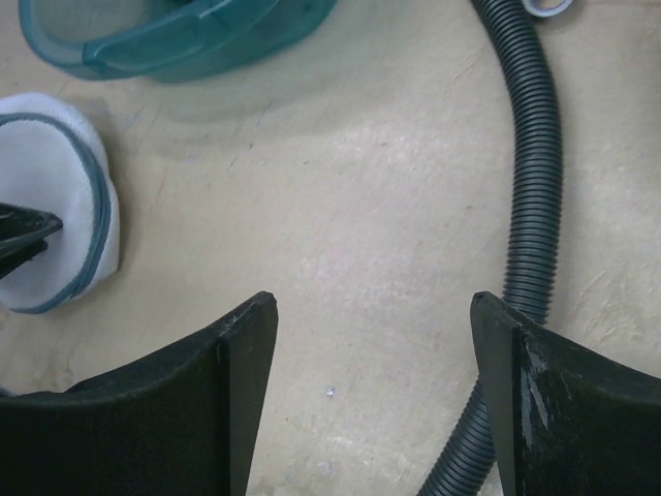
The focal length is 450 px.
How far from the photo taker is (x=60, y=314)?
39.9 cm

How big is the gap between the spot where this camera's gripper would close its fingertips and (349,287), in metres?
0.132

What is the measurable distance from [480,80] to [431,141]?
4.7cm

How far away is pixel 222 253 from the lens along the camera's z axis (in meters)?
0.331

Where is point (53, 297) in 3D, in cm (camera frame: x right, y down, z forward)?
(-21.7, 3.9, 37.6)

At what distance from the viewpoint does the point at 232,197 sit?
1.103 feet

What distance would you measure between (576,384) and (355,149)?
24.4 cm

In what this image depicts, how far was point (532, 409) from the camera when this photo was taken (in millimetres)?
88

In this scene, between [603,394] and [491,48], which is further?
[491,48]

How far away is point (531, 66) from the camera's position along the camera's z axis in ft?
0.764

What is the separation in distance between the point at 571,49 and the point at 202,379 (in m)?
0.264

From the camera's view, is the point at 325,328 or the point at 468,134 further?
the point at 325,328

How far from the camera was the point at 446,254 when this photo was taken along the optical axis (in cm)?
25.6

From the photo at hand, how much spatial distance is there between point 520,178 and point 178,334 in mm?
256

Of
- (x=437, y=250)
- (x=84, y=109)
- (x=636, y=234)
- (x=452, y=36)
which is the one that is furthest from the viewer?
(x=84, y=109)

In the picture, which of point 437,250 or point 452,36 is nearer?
point 437,250

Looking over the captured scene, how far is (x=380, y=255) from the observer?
275 millimetres

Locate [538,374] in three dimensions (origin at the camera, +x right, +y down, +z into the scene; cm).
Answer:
(4.2, 2.5, 8.5)

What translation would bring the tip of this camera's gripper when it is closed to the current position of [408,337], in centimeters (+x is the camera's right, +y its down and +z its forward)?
(3.1, 3.4, 10.9)

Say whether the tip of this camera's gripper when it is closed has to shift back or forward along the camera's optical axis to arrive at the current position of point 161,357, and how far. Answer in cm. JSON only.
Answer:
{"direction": "back", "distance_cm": 5.3}

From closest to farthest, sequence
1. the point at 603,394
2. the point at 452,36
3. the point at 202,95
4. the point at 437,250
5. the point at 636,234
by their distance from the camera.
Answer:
the point at 603,394 < the point at 636,234 < the point at 437,250 < the point at 452,36 < the point at 202,95

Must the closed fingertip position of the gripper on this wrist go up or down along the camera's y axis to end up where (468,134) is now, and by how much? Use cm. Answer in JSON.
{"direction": "up", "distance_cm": 8.6}

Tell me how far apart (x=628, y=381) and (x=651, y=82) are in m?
0.222

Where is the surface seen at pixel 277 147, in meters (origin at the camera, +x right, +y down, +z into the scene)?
(-0.037, -0.072, 0.326)

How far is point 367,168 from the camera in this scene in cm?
29.0

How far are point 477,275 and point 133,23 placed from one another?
36.4 centimetres

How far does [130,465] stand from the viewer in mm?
66
